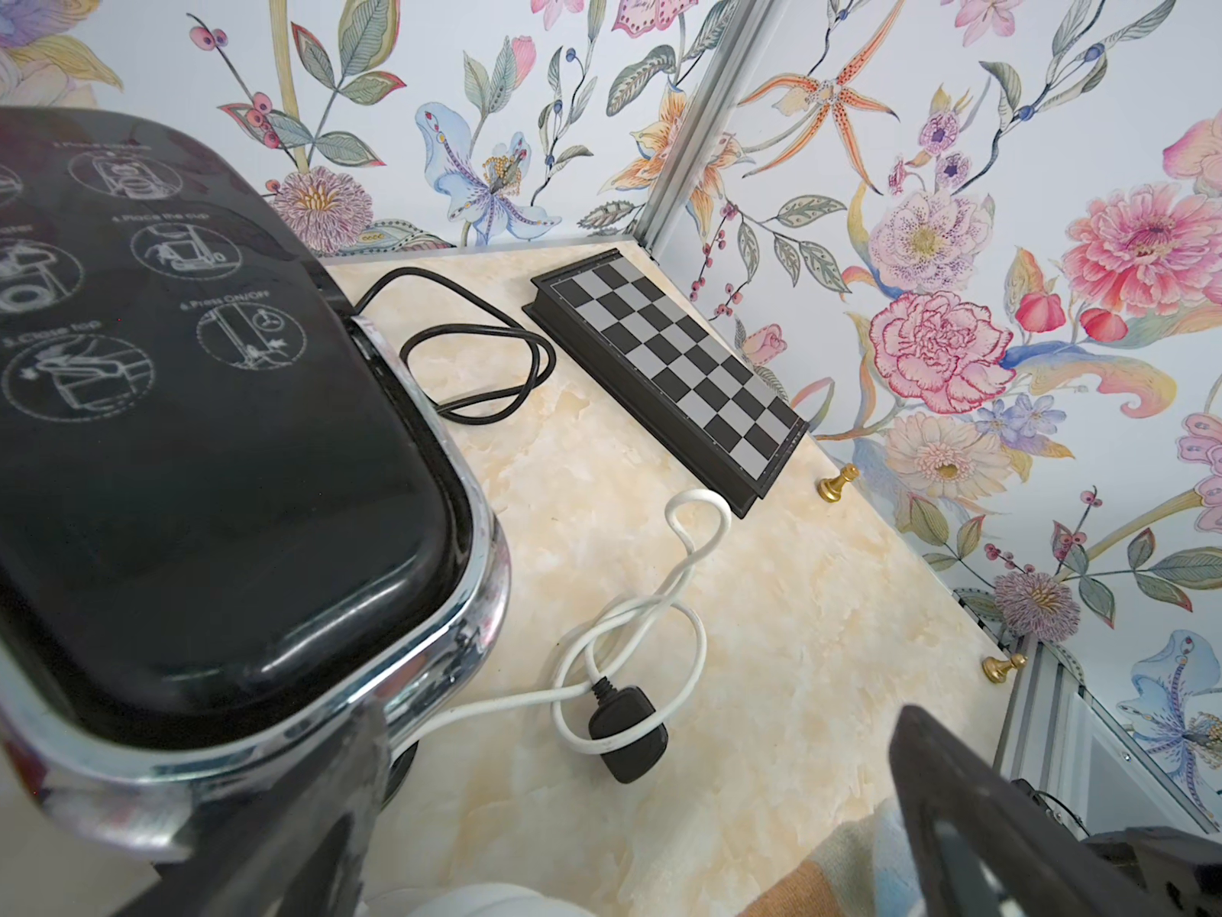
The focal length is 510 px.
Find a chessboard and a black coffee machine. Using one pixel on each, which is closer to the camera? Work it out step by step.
Chessboard: at (647, 351), depth ≈ 54.9 cm
Black coffee machine: at (214, 549), depth ≈ 10.3 cm
Comparison: 10.3 < 54.9
Closer: black coffee machine
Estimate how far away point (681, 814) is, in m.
0.336
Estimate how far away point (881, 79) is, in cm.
57.3
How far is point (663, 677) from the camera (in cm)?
38.6
